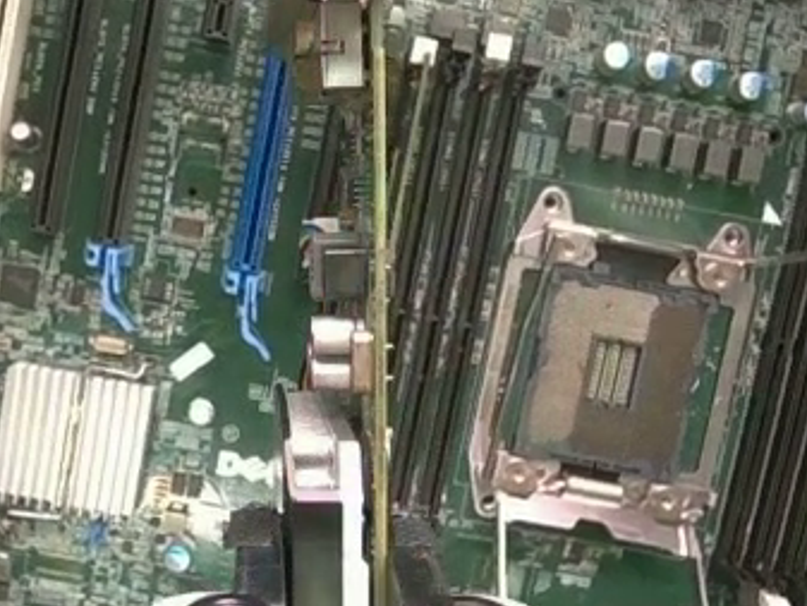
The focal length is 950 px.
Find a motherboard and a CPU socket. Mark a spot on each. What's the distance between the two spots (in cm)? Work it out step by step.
Motherboard: at (678, 89), depth ≈ 28.1 cm
CPU socket: at (616, 346), depth ≈ 28.6 cm
Difference in the image plane ≈ 7.9 cm
Depth difference = 28.6 - 28.1 = 0.5 cm
Straight-line distance = sqrt(difference in the image plane^2 + depth difference^2) = sqrt(7.9^2 + 0.5^2) = 7.9 cm
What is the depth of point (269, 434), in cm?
28.9
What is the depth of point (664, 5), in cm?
28.0
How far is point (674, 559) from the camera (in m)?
0.29
